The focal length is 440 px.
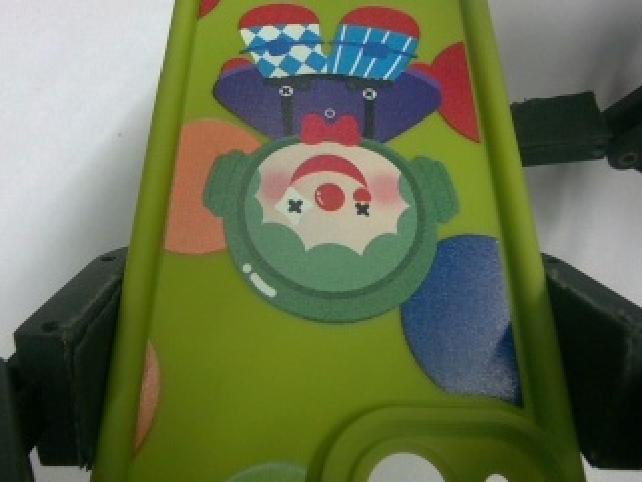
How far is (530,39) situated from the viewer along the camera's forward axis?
0.212m

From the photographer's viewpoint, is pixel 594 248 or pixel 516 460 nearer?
pixel 516 460

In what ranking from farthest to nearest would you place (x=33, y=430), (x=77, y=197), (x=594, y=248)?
(x=594, y=248), (x=77, y=197), (x=33, y=430)

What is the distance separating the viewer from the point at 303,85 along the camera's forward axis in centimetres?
8.5

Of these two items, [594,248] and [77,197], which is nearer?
[77,197]

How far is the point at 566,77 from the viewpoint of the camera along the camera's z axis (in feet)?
0.681

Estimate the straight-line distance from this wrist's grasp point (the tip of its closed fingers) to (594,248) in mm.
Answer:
127

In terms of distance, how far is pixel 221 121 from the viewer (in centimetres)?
8.2

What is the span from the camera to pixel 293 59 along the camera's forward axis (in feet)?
0.287

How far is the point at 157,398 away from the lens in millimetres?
65

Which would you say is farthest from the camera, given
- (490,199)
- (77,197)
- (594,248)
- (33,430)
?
(594,248)

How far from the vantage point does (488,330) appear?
0.072 metres

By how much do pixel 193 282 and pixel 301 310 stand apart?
19 millimetres

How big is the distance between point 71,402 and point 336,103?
6.7cm

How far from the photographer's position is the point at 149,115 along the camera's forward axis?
0.171 meters

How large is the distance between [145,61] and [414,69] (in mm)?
137

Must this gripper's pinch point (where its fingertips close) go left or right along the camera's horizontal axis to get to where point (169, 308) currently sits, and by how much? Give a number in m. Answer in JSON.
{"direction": "left", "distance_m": 0.025}

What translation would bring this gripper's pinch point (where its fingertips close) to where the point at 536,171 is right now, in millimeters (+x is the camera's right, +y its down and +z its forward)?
(89, -35, 75)

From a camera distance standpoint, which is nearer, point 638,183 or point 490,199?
point 490,199

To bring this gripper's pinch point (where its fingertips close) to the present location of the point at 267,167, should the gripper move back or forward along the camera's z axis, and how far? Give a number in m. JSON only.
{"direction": "back", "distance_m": 0.034}

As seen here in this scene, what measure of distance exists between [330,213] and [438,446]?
4.0 centimetres

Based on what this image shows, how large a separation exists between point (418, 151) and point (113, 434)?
7.0 cm

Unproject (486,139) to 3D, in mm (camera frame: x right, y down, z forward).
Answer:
(31, -19, 85)

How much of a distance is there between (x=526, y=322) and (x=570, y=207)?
13.4 cm

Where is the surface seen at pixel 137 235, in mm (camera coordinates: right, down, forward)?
(-32, -1, 73)

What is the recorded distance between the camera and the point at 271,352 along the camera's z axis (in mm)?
68

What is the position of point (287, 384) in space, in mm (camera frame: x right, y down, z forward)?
(-5, 22, 67)
